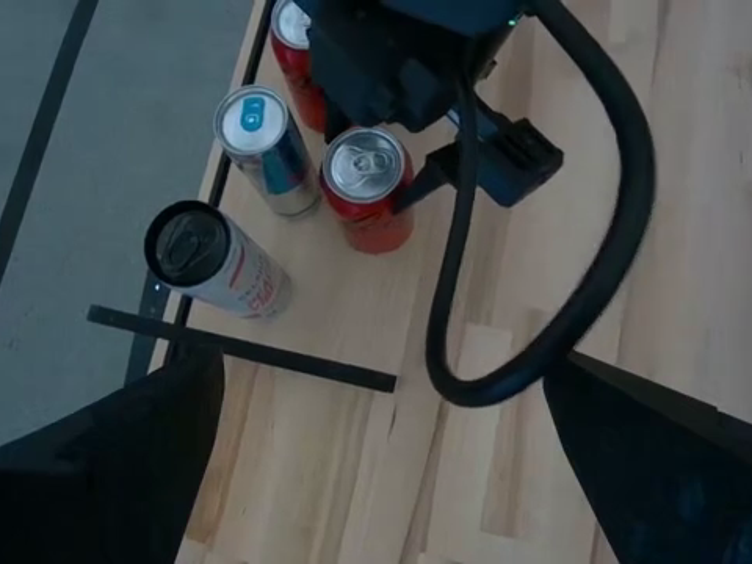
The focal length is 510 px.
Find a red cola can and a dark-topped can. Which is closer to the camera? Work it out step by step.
Red cola can: pixel (368, 163), depth ≈ 33.5 cm
Dark-topped can: pixel (204, 257), depth ≈ 30.0 cm
Compare the depths: 30.0 < 33.5
Closer to the camera: dark-topped can
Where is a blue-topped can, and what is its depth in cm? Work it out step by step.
Location: (257, 132)
Edge pixels: (242, 169), (300, 133)
Apparent size = √((300 - 242)² + (169 - 133)²) = 68 px
Physical size ≈ 4.9 cm
Distance = focal length · physical size / apparent size = 510 · 4.9 / 68 = 36.8 cm
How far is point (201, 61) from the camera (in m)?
1.54
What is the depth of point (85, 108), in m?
1.55
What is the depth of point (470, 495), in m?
0.44
